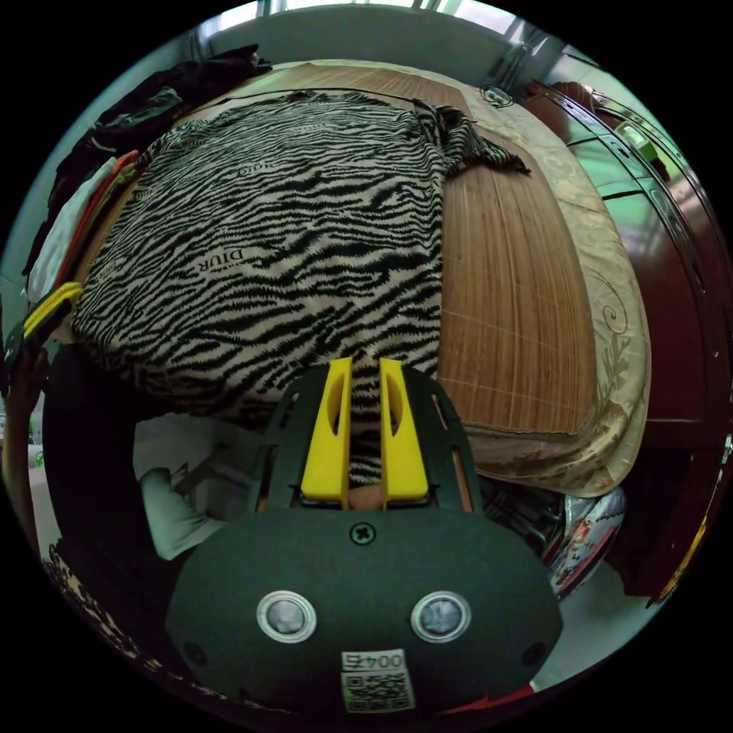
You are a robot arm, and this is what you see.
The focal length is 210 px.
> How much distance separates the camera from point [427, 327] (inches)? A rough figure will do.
Roughly 8 inches from the viewpoint.
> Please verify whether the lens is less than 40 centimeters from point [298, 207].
Yes
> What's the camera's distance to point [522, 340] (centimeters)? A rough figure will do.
It's roughly 22 centimeters from the lens.
